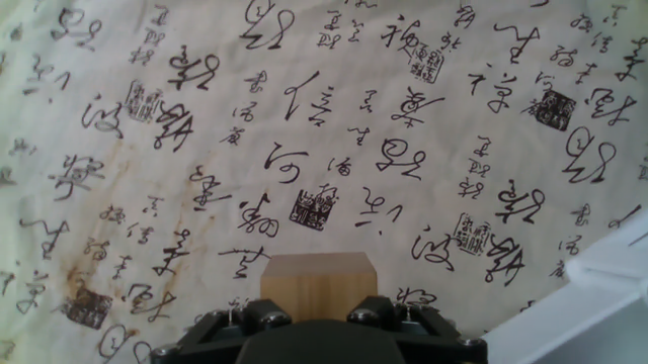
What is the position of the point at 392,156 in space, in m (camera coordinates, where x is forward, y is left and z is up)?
(0.396, -0.056, 0.019)

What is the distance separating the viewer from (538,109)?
401 mm

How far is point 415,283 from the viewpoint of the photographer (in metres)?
0.388

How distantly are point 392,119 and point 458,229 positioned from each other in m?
0.110

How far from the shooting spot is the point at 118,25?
15.68 inches

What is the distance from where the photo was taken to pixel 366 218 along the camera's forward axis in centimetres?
39.2

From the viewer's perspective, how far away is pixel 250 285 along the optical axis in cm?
38.6

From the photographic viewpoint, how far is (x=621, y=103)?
403 millimetres

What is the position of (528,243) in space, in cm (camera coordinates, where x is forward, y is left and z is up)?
(39.3, -17.1, -5.6)

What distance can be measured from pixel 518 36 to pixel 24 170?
43.8 cm

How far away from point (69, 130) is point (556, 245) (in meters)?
0.427

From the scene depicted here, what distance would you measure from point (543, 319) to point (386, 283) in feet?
0.399

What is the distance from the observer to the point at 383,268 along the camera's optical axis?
1.276ft

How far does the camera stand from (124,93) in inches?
15.53

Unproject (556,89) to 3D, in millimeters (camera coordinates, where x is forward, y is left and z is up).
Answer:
(403, -200, 78)

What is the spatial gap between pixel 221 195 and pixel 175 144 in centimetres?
5.9

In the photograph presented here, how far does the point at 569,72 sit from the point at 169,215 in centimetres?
36.8

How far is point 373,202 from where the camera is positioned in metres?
0.393
